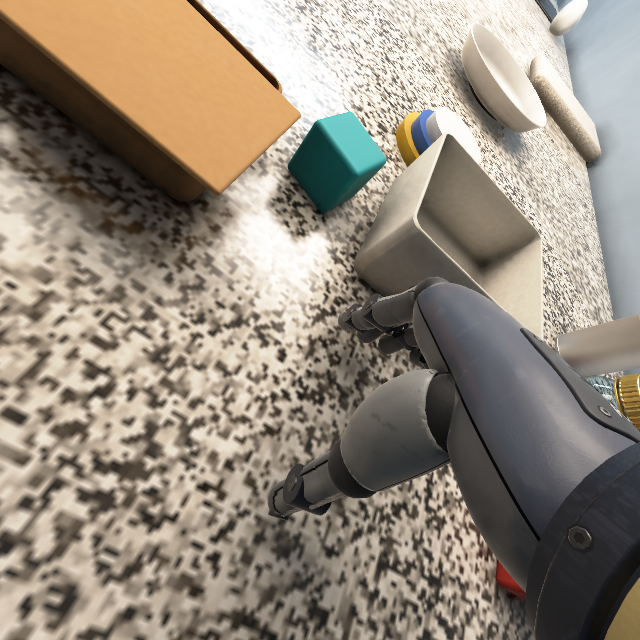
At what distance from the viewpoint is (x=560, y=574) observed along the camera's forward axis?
52 millimetres

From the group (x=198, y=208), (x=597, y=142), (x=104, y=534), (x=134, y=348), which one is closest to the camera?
(x=104, y=534)

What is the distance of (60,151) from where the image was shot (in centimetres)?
17.9

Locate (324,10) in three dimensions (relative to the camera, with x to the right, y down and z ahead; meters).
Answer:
(0.005, -0.377, 0.398)

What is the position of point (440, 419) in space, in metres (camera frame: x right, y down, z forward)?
(0.033, 0.027, 0.090)

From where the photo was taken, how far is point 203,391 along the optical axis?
0.177 meters

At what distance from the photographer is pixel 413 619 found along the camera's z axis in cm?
19.8

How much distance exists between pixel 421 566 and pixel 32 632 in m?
0.200

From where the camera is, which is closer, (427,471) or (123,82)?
(427,471)

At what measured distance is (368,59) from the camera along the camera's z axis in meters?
0.418

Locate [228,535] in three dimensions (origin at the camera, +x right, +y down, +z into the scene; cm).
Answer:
(-4.5, 10.6, 16.1)

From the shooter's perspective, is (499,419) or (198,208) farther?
(198,208)

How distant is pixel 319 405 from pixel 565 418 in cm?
15.5

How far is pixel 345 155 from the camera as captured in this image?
0.234m

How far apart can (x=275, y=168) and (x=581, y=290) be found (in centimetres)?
56.8

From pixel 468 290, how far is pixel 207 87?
0.561ft

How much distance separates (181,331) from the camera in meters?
0.181

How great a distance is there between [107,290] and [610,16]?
91.75 inches

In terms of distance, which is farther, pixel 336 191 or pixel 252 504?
pixel 336 191

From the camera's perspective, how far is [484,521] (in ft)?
0.234

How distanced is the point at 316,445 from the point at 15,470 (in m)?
0.140

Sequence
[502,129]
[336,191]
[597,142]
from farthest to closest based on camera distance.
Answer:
1. [597,142]
2. [502,129]
3. [336,191]

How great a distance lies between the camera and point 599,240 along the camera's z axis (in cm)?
73.2
